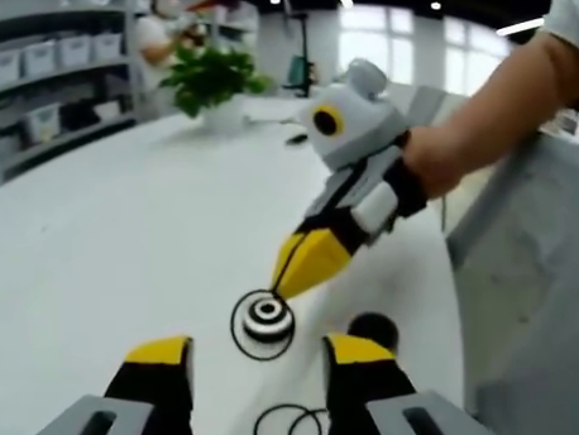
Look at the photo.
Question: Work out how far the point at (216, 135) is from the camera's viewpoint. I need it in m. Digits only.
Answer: 0.809

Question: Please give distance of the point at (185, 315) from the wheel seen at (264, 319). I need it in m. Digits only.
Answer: 0.075

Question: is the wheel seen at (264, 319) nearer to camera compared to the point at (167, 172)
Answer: Yes.

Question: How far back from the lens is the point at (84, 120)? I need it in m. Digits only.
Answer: 1.722

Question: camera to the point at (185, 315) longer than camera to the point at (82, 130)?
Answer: No.

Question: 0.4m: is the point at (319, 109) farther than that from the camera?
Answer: No.

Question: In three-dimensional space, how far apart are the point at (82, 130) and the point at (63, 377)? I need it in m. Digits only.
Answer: 2.257

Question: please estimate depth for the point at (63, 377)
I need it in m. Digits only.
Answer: 0.129

